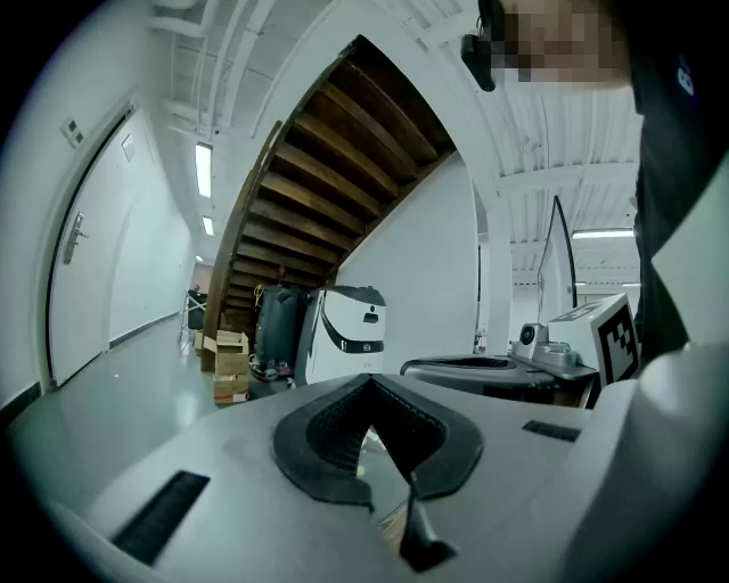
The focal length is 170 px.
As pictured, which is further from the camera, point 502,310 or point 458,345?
point 502,310

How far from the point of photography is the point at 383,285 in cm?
176.1

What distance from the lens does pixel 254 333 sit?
257.8cm

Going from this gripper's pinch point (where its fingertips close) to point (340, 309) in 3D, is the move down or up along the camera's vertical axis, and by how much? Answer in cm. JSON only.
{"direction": "down", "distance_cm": 9.0}

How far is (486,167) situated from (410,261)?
127.9cm

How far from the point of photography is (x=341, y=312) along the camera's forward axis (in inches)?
49.30

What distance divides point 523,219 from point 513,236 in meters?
0.597

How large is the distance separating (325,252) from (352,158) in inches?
44.64

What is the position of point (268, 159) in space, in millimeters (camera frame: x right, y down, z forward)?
(-761, -986, 1003)

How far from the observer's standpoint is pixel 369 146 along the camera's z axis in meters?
1.220

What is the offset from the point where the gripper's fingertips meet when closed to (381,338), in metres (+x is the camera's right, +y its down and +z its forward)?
(0.095, 0.359, 1.301)

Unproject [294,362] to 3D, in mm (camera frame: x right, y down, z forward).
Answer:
(-889, 872, 1867)

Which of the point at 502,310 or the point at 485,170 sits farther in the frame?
the point at 502,310

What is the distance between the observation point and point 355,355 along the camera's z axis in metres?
1.210

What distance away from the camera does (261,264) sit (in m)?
1.941

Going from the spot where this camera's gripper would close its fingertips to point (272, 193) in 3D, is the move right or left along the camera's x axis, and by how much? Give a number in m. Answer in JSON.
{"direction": "left", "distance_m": 0.858}

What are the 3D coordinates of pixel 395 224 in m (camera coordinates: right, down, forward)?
(0.299, -0.722, 1.817)

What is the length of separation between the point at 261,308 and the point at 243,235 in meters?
0.837

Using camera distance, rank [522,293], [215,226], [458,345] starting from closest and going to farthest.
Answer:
[458,345], [215,226], [522,293]

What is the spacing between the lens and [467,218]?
1270 millimetres

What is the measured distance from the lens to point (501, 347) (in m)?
1.532

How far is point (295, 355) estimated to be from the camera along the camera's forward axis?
186.4 cm

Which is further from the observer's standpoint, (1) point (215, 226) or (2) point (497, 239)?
(1) point (215, 226)

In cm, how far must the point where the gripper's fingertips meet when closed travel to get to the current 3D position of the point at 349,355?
116.8

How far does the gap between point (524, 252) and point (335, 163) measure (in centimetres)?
404.2

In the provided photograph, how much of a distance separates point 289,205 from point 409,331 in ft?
5.334

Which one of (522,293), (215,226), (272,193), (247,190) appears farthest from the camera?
(522,293)
